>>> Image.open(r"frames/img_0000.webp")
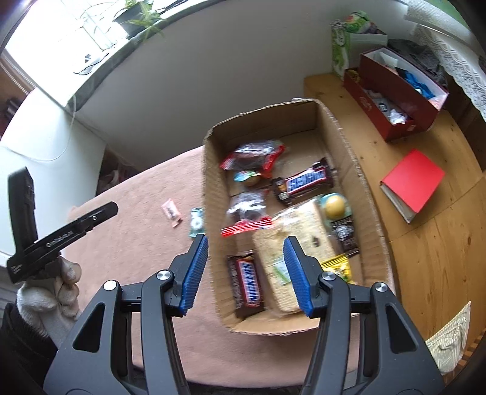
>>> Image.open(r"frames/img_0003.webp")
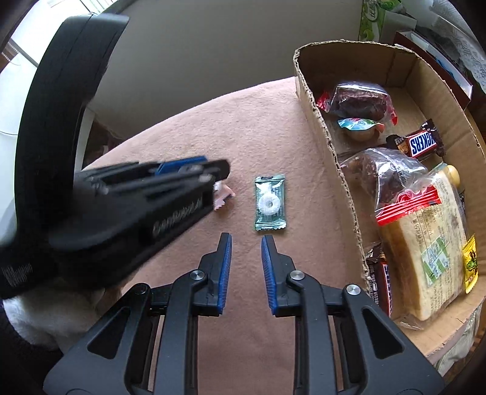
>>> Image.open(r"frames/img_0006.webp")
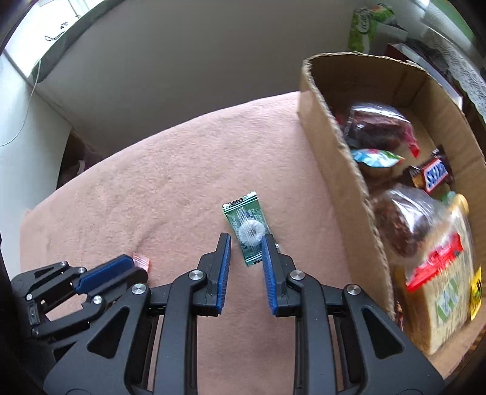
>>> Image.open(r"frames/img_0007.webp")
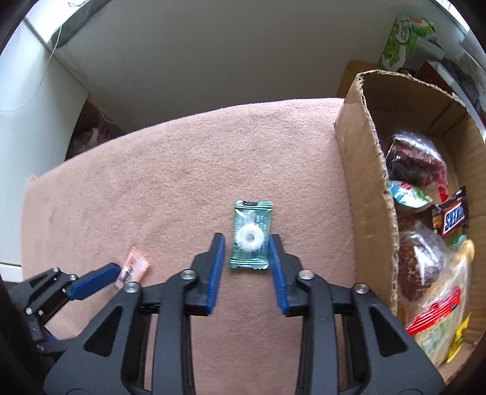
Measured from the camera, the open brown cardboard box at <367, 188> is 0.08 m away.
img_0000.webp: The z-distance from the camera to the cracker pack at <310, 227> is 0.19 m.
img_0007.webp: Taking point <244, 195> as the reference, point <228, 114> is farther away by 0.02 m.
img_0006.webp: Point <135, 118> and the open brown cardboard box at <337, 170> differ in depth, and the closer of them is the open brown cardboard box at <337, 170>.
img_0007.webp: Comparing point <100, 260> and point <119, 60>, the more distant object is point <119, 60>.
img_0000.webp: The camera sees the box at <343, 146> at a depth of 0.19 m.
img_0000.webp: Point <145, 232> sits 0.30 m from the camera.
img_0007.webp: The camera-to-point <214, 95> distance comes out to 0.65 m.
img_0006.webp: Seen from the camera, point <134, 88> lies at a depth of 0.47 m.
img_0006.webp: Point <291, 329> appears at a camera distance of 0.10 m.
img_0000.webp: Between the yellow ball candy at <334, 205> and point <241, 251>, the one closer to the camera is the yellow ball candy at <334, 205>.
